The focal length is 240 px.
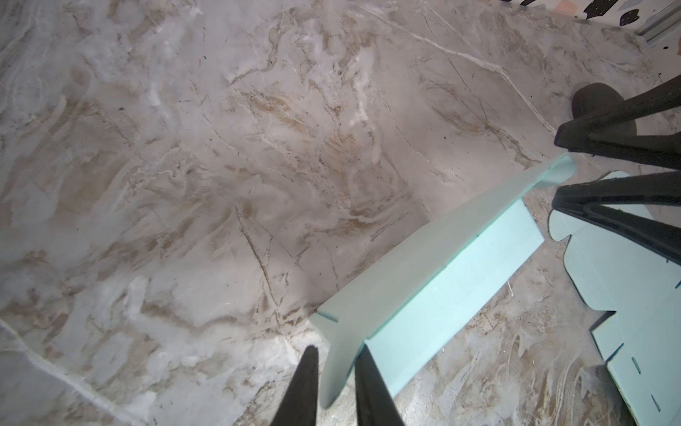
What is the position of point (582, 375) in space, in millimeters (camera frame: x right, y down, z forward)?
(286, 163, 277)

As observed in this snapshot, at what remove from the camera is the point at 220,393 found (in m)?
0.186

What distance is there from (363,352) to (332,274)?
140 mm

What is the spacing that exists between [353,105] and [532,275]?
0.931 feet

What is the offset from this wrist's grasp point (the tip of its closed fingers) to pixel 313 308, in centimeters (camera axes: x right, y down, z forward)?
(-1.9, 2.0, 12.1)

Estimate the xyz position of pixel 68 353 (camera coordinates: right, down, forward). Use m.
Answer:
(-0.189, 0.085, 0.168)

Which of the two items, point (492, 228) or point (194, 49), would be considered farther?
point (194, 49)

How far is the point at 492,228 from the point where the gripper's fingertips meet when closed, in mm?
121

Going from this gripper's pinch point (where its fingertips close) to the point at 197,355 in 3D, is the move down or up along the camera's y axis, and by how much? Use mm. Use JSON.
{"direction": "down", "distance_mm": 45}

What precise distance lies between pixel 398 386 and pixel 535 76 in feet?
1.522

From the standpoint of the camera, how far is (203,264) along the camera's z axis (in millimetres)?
200

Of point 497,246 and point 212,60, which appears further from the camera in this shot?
point 212,60

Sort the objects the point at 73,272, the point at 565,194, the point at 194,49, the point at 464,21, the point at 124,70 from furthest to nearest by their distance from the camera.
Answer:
the point at 464,21, the point at 194,49, the point at 124,70, the point at 73,272, the point at 565,194

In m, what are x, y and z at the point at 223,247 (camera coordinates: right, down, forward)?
(-0.097, 0.019, 0.207)

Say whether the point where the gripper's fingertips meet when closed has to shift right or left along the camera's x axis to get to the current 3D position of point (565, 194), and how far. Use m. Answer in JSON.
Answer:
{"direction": "right", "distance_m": 0.125}

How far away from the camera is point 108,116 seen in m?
0.204

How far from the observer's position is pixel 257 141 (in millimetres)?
233

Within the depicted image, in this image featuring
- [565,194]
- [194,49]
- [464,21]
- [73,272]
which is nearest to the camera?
[565,194]

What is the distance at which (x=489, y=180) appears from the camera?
0.300 metres

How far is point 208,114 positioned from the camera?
226 mm

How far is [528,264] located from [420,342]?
0.250 meters

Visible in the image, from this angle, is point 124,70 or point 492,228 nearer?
point 492,228

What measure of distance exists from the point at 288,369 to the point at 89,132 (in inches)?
9.73

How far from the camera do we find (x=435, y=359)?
0.773 feet

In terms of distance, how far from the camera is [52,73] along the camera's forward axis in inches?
7.87

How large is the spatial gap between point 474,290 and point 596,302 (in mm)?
302

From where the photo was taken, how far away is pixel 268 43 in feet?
0.846
